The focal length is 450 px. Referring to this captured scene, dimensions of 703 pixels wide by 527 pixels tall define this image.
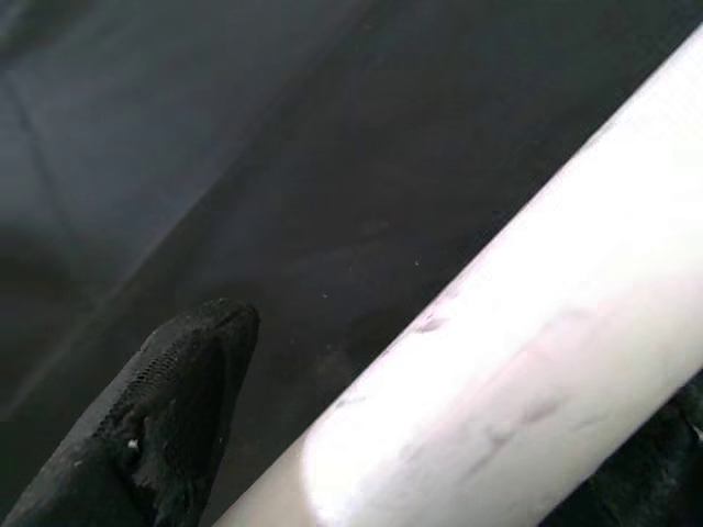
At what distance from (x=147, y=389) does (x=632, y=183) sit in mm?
74

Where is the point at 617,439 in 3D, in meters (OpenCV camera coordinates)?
(0.035, 0.024, 0.058)

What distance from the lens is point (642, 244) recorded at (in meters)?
0.06

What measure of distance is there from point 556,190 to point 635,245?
0.049 ft

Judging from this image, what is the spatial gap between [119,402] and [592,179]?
74mm

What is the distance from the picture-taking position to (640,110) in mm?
67

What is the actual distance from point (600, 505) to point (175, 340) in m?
0.07

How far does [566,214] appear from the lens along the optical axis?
6.4 centimetres

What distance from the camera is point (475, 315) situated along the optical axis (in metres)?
0.06

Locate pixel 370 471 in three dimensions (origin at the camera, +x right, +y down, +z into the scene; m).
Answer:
(0.003, 0.030, 0.062)

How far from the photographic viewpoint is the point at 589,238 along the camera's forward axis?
6.1 cm

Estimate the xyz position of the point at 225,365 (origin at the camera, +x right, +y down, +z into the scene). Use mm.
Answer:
(-23, 20, 81)

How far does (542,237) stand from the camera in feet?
0.21

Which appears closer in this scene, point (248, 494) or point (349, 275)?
point (248, 494)

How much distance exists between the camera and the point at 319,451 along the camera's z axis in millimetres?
66

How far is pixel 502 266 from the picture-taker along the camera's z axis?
6.6cm

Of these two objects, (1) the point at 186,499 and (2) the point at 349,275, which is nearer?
(1) the point at 186,499

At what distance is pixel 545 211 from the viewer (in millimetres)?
68

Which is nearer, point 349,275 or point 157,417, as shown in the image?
point 157,417

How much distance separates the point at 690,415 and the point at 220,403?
0.236 ft
